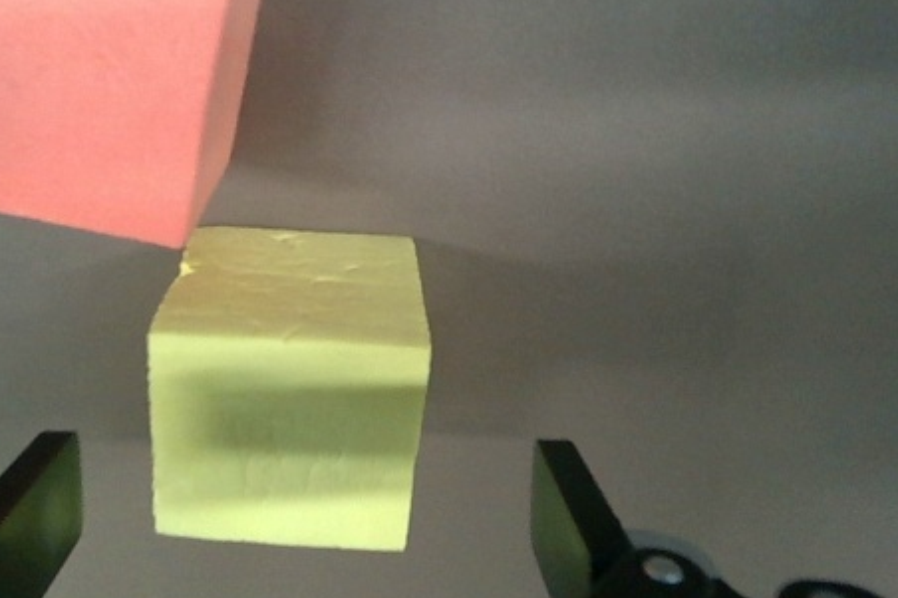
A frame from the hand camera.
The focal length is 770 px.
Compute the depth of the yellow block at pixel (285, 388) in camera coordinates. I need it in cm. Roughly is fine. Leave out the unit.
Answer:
17
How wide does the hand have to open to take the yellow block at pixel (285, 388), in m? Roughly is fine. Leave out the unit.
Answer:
0.06
